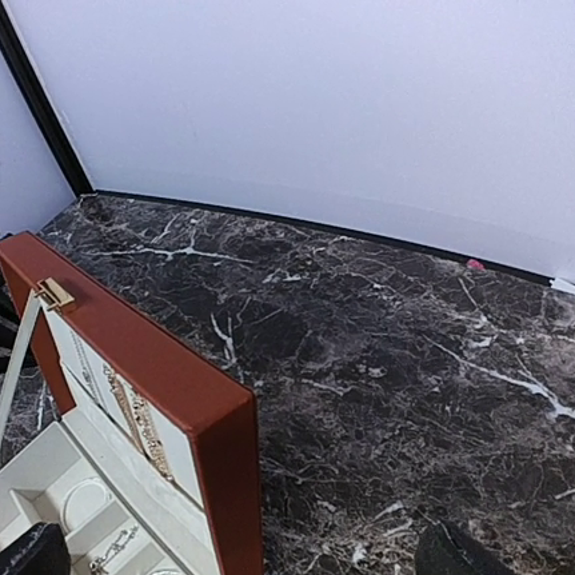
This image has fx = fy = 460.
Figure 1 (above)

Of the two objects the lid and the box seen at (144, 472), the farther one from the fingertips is the box.
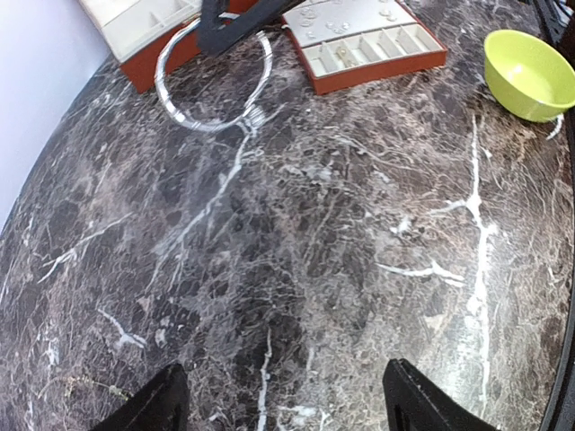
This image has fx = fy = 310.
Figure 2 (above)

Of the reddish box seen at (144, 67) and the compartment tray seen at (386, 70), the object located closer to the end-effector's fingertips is the compartment tray.
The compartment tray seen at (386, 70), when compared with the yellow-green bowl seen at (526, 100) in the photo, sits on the left.
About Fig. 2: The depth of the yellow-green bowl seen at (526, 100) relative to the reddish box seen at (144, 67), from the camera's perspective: closer.
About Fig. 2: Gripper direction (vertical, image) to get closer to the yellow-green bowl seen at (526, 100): up.
